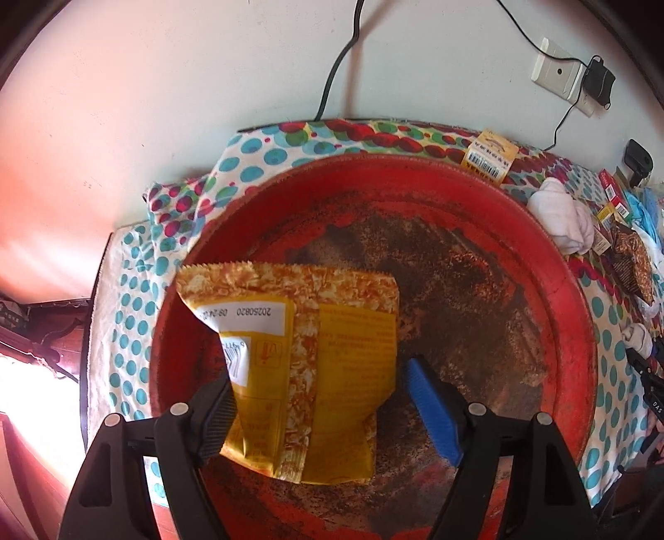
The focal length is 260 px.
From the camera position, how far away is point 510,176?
23.6 cm

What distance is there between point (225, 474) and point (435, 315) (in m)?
0.18

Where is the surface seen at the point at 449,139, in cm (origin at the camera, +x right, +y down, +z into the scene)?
(15.6, -18.8, 25.9)

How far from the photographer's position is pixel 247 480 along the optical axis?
0.405ft

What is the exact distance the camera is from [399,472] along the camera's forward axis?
0.414ft

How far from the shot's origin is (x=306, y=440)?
0.09m

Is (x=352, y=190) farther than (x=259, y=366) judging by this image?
Yes

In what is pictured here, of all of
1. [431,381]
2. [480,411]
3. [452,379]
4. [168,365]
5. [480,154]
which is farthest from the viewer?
[480,154]

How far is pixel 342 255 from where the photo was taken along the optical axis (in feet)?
0.62

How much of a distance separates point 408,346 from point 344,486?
4.05 inches

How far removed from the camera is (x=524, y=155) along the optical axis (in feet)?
0.85

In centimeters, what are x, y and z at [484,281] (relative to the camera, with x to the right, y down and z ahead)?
(12.7, -0.4, 17.9)

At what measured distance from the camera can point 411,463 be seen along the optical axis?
0.13 meters

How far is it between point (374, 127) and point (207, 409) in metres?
0.31

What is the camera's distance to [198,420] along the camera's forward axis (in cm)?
6.5

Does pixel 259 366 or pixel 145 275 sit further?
pixel 145 275

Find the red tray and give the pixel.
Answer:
[552, 316]

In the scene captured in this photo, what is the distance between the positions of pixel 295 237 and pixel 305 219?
0.060ft
